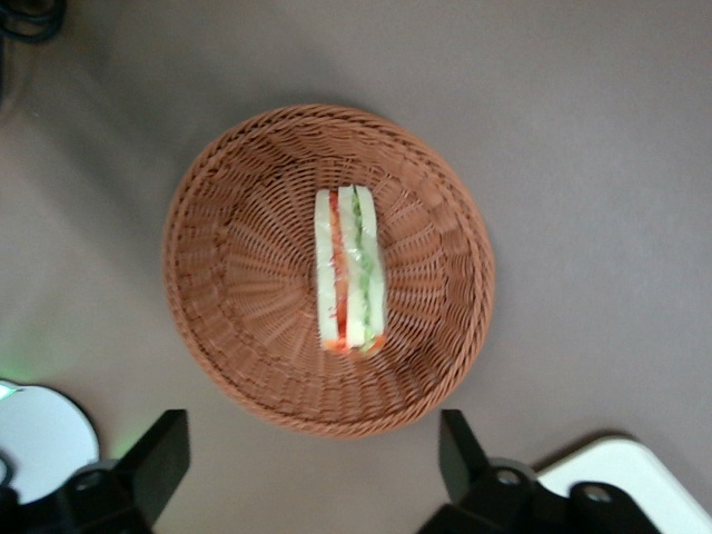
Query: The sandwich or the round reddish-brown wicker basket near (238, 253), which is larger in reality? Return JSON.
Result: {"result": "round reddish-brown wicker basket"}
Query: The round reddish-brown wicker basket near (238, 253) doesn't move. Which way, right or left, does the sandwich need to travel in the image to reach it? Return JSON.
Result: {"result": "left"}
